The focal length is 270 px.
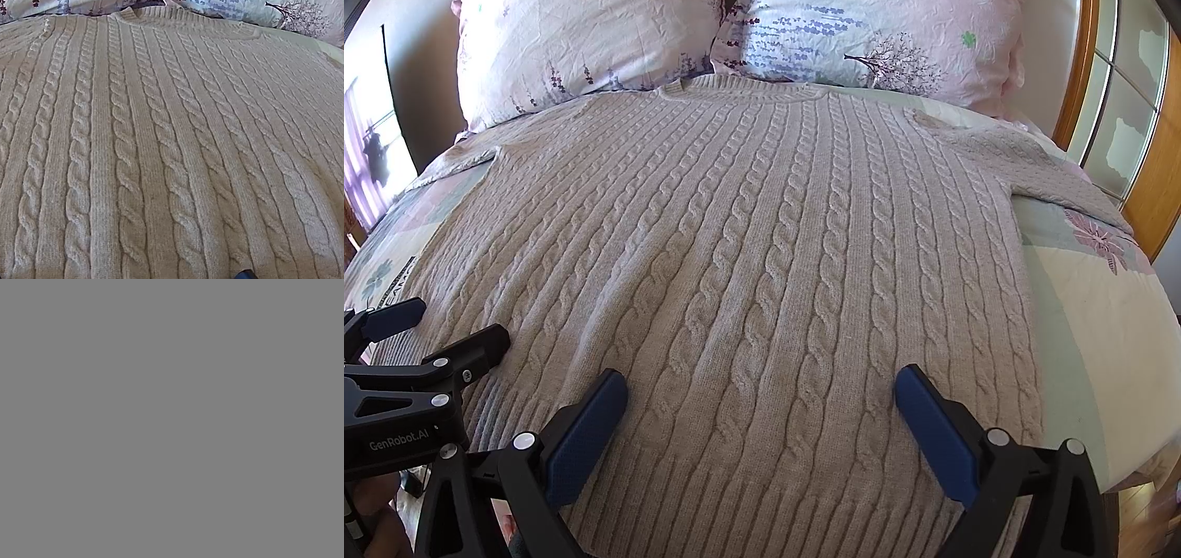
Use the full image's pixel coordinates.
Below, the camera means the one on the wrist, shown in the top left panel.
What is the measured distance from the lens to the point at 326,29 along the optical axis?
463 millimetres

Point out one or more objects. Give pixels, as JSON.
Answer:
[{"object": "beige cable-knit sweater", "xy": [122, 159]}]

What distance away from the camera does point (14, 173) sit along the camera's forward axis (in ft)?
0.435

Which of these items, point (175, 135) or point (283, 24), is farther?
point (283, 24)

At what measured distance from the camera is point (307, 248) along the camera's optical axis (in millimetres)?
125

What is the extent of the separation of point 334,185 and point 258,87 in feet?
0.398

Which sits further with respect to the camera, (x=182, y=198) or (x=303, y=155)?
(x=303, y=155)

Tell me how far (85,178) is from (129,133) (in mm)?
45

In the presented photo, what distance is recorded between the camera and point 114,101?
7.68 inches

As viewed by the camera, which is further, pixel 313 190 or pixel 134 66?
pixel 134 66

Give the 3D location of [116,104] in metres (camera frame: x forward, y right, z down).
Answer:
(0.194, -0.039, -0.026)

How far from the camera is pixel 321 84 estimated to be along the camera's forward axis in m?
0.301

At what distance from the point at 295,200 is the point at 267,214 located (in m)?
0.026

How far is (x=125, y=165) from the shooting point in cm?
14.7

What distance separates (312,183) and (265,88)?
119 mm

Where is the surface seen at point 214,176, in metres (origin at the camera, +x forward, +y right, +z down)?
(0.152, 0.024, 0.020)

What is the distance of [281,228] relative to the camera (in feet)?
0.432

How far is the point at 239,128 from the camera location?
193 millimetres
